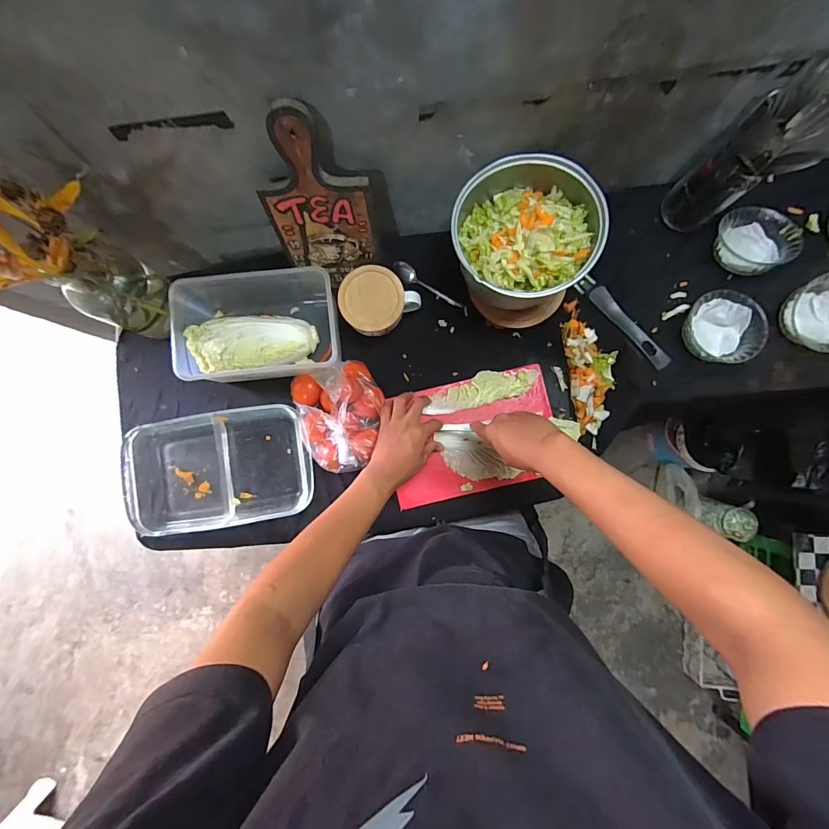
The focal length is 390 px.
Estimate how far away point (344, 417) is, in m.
0.575
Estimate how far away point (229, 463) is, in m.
0.603
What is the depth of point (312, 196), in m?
0.508
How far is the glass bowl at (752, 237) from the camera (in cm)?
58.8
